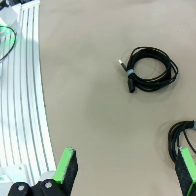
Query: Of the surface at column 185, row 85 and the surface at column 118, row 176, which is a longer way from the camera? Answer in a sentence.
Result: It would be the surface at column 185, row 85.
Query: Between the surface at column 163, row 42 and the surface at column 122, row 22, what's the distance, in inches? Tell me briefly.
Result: About 5.6in apart.
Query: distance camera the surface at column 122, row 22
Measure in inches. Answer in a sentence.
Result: The surface at column 122, row 22 sits about 20.4in away.
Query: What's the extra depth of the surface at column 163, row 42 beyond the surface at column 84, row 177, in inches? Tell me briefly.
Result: 4.7in behind.
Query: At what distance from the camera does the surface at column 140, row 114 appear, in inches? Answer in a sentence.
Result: It's about 15.8in away.
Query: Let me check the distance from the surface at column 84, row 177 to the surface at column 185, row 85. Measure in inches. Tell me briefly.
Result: About 13.1in apart.
